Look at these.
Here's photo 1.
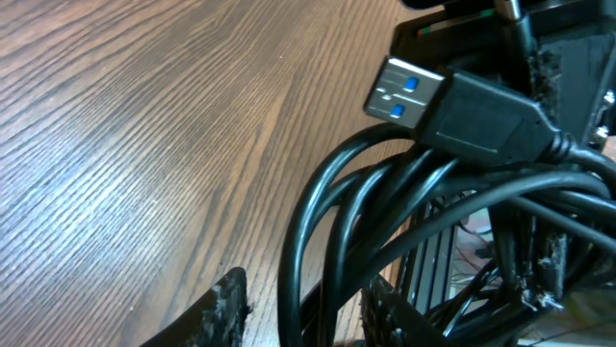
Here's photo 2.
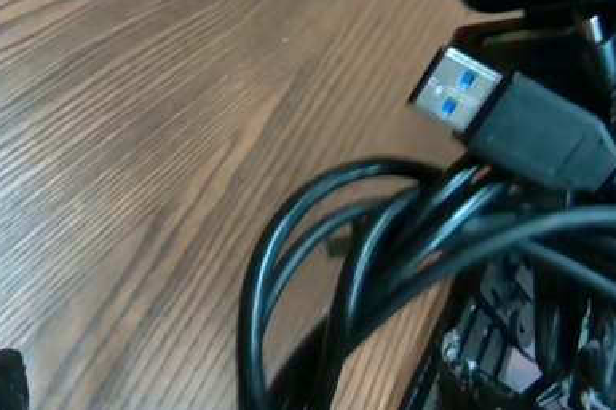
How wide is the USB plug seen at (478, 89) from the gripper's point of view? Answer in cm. About 2 centimeters
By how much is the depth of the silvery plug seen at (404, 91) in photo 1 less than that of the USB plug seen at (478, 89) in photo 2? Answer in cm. 3 centimeters
